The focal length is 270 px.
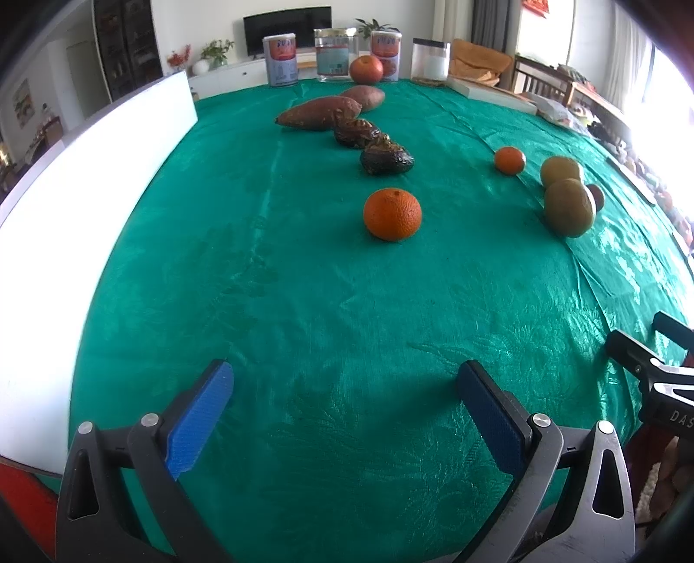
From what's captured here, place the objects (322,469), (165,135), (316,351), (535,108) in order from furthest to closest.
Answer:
(535,108)
(165,135)
(316,351)
(322,469)

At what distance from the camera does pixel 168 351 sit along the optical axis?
115 millimetres

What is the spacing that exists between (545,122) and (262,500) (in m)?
0.747

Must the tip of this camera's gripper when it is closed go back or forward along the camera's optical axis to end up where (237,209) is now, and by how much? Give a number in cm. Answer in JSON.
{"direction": "forward", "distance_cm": 4.7}

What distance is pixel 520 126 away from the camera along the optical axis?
1.082 feet

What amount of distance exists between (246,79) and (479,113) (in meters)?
2.672

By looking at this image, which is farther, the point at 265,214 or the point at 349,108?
the point at 349,108

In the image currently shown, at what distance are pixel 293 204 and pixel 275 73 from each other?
43.2cm

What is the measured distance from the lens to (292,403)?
10.4 cm

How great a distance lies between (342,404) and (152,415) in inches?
2.93

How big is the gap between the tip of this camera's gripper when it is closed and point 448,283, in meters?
0.068

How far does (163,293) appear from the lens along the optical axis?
136mm

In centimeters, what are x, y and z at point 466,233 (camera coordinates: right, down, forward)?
(8.1, -3.5, 16.1)

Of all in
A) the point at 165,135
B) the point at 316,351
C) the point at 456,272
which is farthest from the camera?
the point at 165,135

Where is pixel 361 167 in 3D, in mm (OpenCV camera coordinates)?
(14, -99, 206)

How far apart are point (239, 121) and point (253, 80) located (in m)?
2.589

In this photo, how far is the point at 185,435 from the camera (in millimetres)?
64

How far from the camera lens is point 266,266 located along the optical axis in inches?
5.75

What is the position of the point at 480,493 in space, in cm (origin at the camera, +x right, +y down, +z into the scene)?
(5.7, 8.7, 7.6)

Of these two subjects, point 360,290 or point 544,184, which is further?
point 544,184

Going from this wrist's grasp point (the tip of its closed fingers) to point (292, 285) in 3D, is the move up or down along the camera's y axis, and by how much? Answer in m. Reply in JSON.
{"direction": "up", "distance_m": 0.035}

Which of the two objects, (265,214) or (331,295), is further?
(265,214)

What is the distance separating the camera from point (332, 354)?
11.7 centimetres

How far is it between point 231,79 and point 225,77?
0.236 ft

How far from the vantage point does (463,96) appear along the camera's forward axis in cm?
40.7

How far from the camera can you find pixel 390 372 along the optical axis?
111mm

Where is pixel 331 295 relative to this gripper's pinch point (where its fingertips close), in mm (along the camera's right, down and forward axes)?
(-6, -30, 4)
